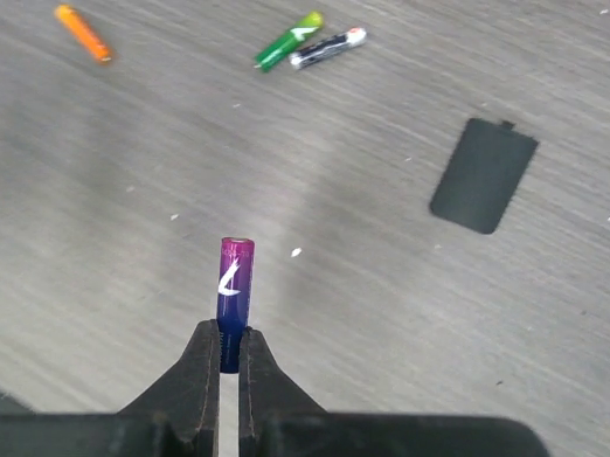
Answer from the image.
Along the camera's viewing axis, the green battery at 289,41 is 25.7 cm out.
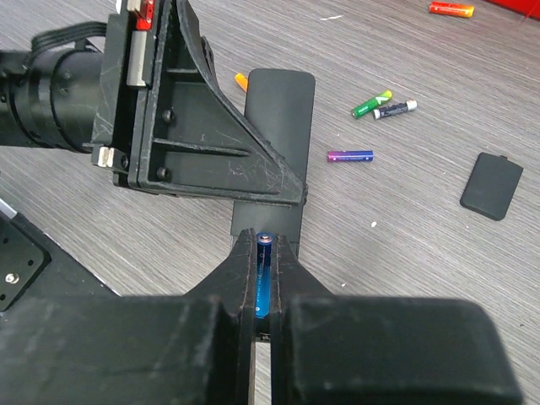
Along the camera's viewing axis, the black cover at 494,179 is 29.6 cm out.
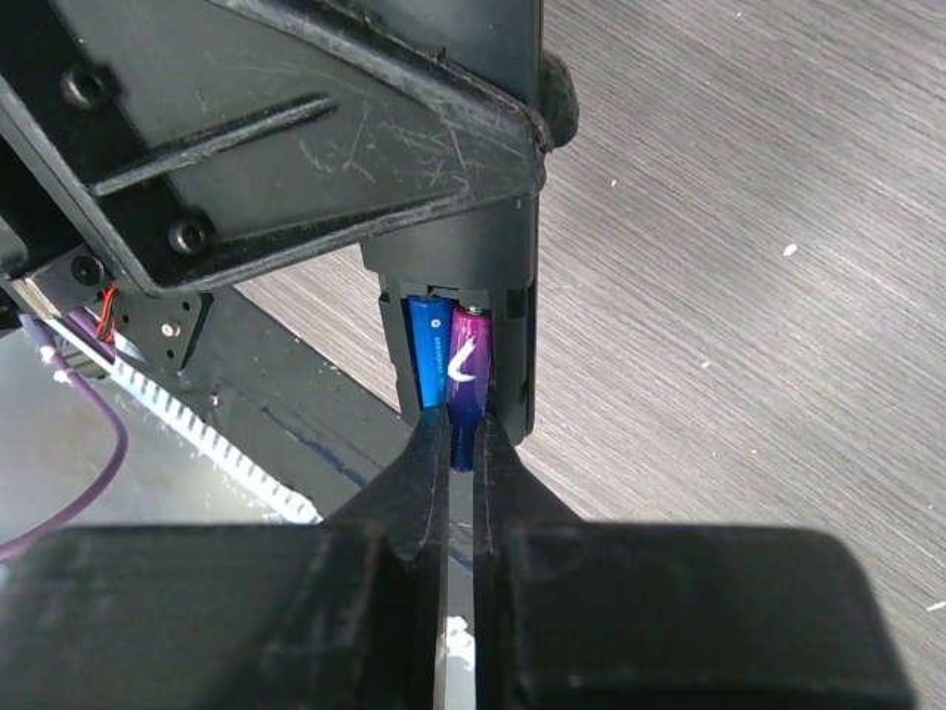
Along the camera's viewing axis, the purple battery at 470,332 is 12.9 cm out.
